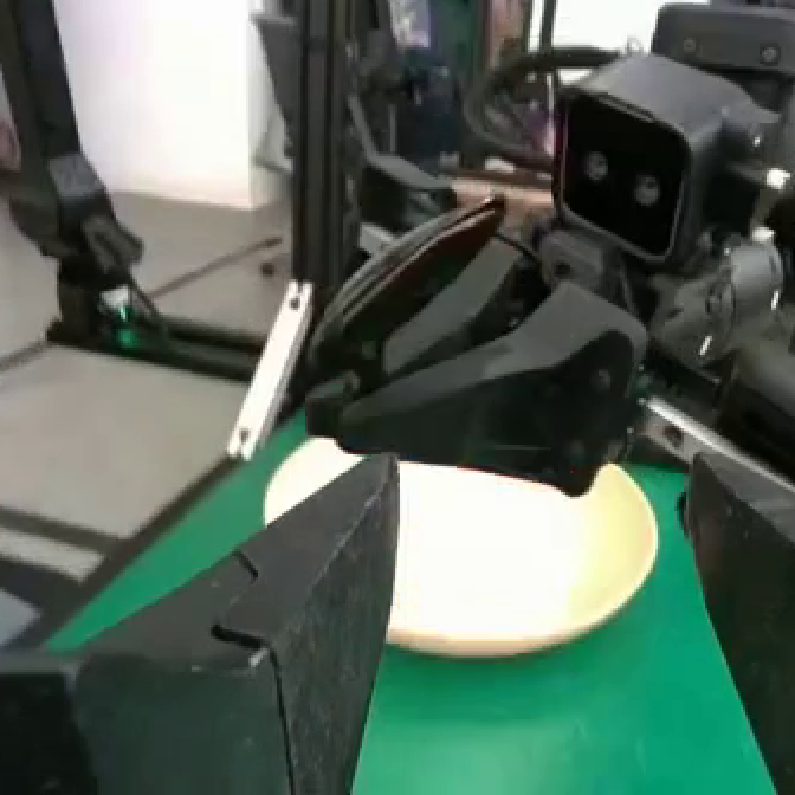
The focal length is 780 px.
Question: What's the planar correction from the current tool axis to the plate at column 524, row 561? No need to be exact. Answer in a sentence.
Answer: The sideways and vertical offset from the gripper's axis to the plate at column 524, row 561 is 0.01 metres right and 0.24 metres down.

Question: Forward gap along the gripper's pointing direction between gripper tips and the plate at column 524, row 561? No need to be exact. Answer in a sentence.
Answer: The gripper's remaining advance to be level with the plate at column 524, row 561 is 0.33 metres.

